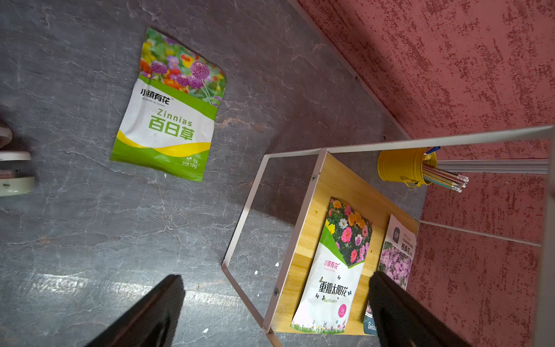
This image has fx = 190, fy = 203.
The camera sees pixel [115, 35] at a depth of 10.0 inches.
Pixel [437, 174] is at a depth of 19.2 inches.
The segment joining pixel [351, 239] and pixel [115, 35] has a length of 15.7 inches.
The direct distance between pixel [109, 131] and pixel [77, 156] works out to 1.7 inches.
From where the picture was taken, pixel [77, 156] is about 9.4 inches away.
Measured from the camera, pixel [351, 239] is 10.2 inches away.
